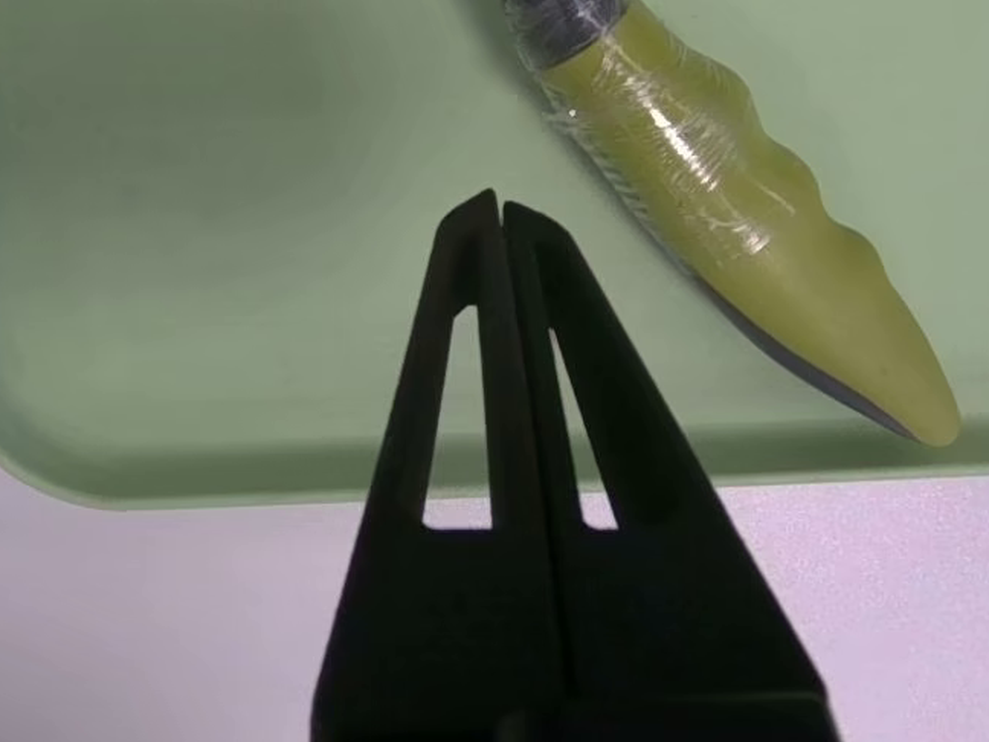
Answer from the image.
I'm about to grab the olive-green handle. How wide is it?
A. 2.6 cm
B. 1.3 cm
A
